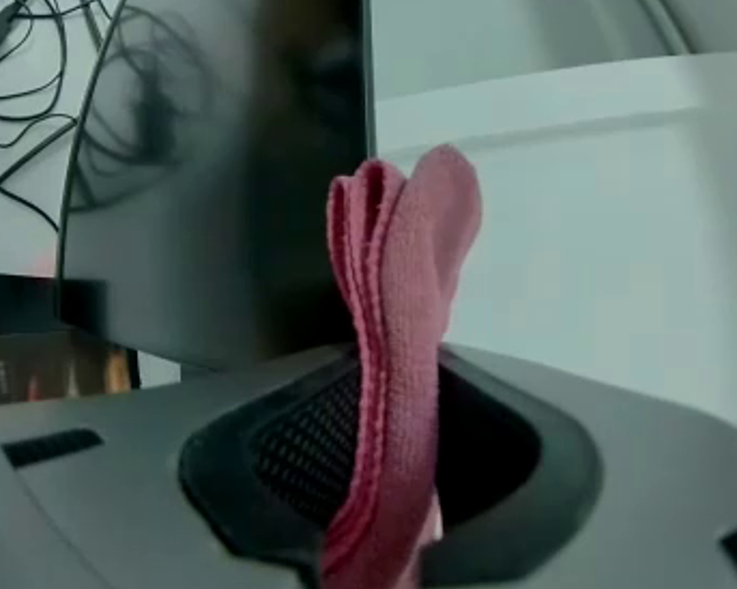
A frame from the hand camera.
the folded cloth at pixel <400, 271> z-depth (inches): 4
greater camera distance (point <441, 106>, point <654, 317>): point <441, 106>
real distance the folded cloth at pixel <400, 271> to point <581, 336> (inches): 15
